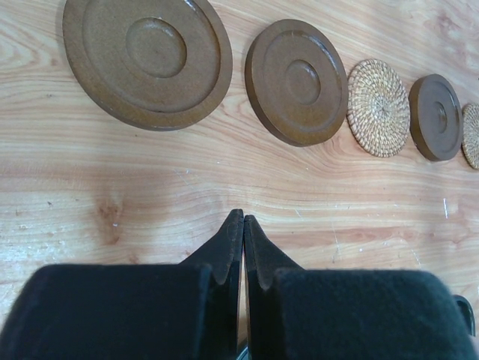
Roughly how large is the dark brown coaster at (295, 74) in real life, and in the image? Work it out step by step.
Physical size ≈ 10.7 cm
Edges: (276, 22), (316, 143)
Apparent size = √((316 - 276)² + (143 - 22)²) = 127 px
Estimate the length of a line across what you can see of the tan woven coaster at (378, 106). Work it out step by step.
Physical size ≈ 10.6 cm
Edges: (378, 60), (378, 156)
Apparent size = 156 - 60 = 96 px
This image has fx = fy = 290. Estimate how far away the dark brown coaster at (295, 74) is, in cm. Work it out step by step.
Depth = focal length · physical size / apparent size = 290 · 10.7 / 127 = 24.4 cm
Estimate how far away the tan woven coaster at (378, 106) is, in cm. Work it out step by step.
Depth = focal length · physical size / apparent size = 290 · 10.6 / 96 = 32.0 cm
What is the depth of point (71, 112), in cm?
17.5
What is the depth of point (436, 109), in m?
0.37
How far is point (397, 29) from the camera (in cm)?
34.6
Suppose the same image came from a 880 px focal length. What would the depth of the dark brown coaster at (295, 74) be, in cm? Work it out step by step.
Depth = focal length · physical size / apparent size = 880 · 10.7 / 127 = 74.1 cm
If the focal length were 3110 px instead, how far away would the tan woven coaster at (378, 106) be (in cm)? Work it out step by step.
Depth = focal length · physical size / apparent size = 3110 · 10.6 / 96 = 343.4 cm
